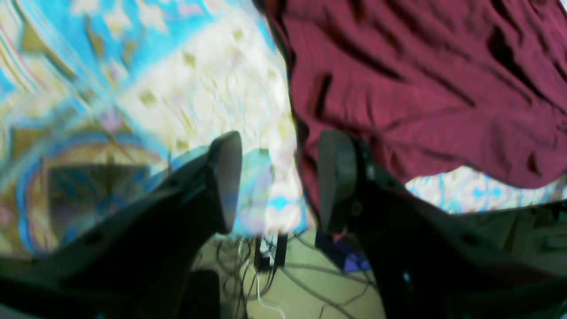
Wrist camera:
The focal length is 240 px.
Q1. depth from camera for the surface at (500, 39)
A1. about 0.247 metres

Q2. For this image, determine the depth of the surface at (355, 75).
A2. about 0.188 metres

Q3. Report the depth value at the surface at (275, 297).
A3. about 1.056 metres

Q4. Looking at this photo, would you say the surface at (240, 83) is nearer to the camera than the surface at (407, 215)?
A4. no

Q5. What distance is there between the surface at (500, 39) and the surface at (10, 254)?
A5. about 0.423 metres

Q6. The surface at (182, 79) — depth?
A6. about 0.142 metres

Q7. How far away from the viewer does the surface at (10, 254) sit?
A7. about 0.119 metres

